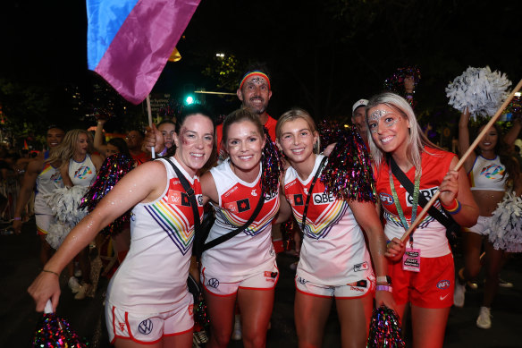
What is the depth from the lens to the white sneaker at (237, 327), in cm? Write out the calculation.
Opposite edges: (239, 314), (235, 340)
Actual size parallel to the image plane ≈ 31.7 cm
Apparent size = √((239 − 235)² + (340 − 314)²) = 26 px
Focal length ≈ 360 px
Distance from the camera = focal length × actual size ÷ apparent size = 360 × 31.7 ÷ 26 = 438.9 cm
